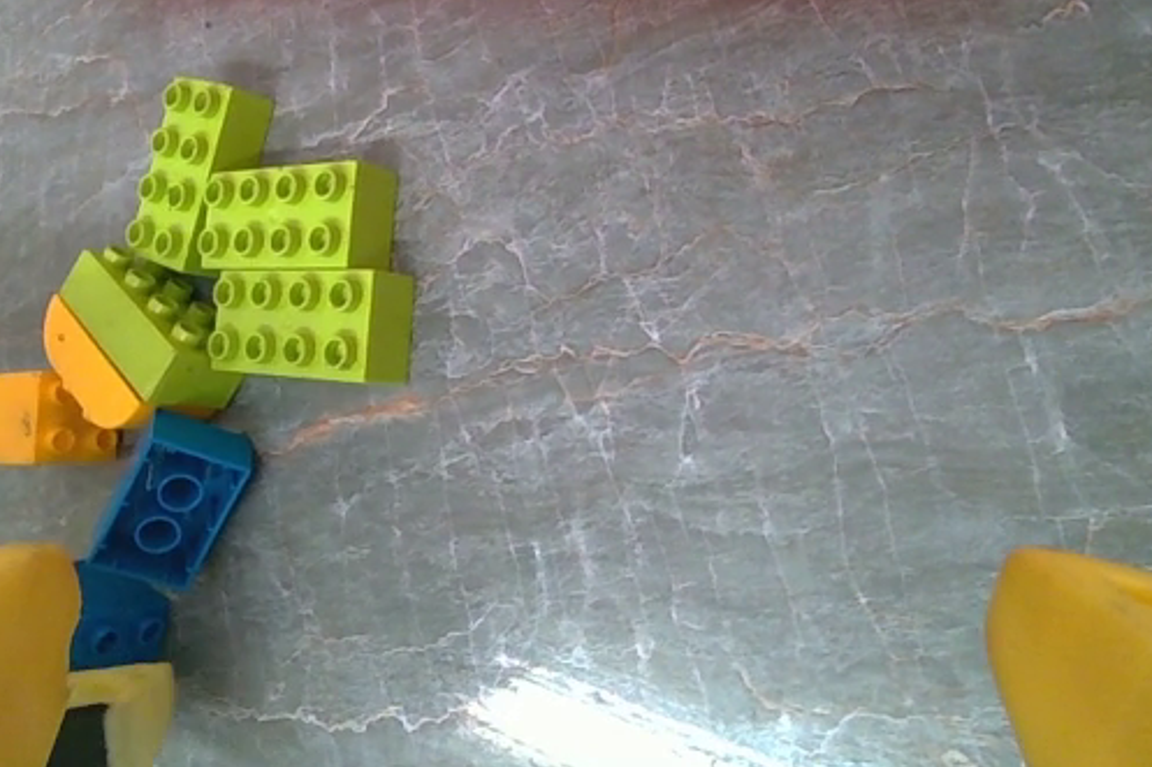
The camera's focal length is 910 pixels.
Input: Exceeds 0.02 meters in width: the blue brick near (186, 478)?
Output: yes
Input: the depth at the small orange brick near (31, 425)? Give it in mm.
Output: 306 millimeters
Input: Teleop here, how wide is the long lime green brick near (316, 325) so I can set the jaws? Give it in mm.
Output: 31 millimeters
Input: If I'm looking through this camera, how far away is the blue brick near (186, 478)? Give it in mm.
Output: 273 millimeters
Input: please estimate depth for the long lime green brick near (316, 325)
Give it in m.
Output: 0.260 meters
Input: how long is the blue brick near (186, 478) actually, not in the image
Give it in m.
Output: 0.051 meters
